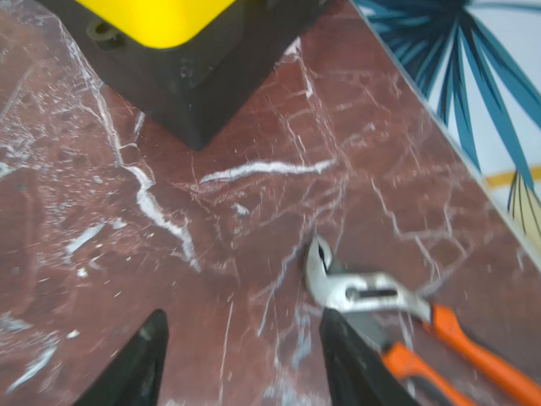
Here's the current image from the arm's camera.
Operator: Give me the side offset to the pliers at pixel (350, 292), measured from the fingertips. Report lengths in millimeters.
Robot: 79 millimeters right
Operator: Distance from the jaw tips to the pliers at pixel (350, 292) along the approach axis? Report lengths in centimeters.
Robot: 7.2 centimeters
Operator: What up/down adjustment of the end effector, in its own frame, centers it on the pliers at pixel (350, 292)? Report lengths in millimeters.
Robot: 69 millimeters down
